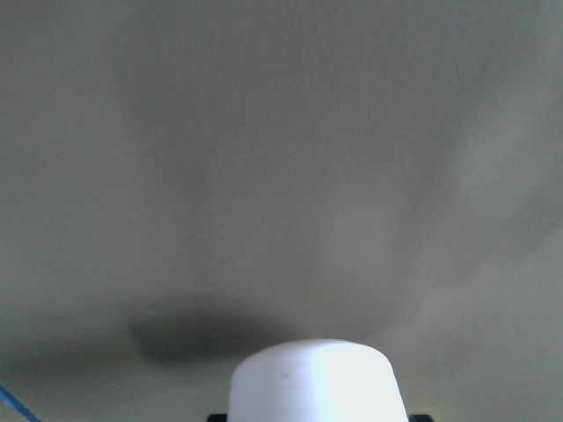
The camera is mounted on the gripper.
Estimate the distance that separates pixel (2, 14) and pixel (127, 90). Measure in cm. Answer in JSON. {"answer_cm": 2.7}
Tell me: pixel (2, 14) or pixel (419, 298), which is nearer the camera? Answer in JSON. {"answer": "pixel (2, 14)"}
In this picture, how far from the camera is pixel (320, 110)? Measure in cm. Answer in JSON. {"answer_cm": 9.4}
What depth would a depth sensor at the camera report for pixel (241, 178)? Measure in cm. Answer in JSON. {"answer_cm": 11.0}
